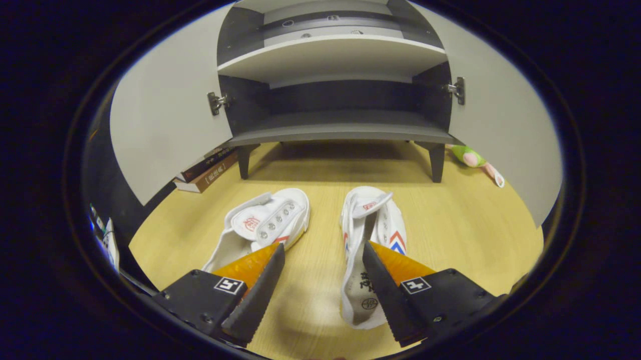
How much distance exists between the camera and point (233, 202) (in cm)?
30.8

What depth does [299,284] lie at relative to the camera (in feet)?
0.545

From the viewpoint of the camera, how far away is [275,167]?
0.409 meters

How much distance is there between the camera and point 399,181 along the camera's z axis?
0.311 metres

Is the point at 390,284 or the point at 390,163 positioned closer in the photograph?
the point at 390,284

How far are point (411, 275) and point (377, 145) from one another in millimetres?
455

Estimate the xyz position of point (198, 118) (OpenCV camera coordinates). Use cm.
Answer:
(-22.9, -13.9, 20.8)

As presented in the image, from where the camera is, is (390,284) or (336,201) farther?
(336,201)

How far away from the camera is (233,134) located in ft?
1.021

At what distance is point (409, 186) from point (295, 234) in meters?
0.244

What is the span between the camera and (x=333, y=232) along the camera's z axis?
23.2 cm

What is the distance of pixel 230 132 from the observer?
297mm

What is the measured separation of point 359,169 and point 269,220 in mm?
252

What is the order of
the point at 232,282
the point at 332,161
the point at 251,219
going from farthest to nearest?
the point at 332,161, the point at 251,219, the point at 232,282

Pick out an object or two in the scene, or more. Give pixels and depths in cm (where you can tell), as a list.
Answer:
- shoe cabinet [340, 132]: 23.8 cm
- green plush toy [473, 159]

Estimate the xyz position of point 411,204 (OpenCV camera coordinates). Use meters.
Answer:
(0.163, 0.041, 0.256)

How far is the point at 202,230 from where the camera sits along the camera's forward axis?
24.3 centimetres

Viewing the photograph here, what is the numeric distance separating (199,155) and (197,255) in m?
0.207
